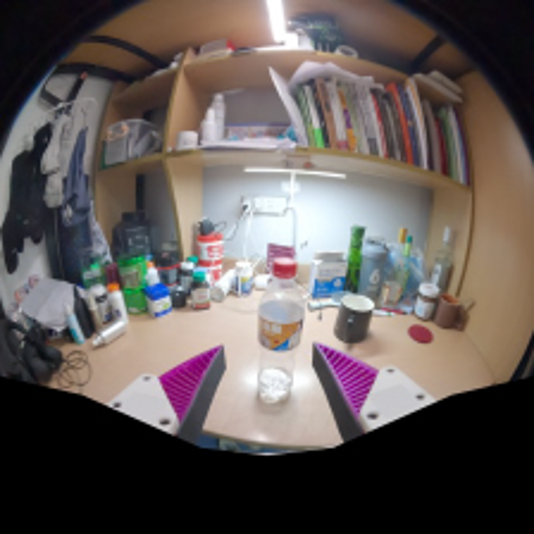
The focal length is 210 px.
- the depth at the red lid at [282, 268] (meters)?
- 0.260 m
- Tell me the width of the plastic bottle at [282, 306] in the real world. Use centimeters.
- 5.8 cm
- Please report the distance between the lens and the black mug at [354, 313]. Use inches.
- 18.3 in
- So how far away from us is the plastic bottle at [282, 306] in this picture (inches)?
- 10.1 in
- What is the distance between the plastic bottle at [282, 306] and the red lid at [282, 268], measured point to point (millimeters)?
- 48 mm
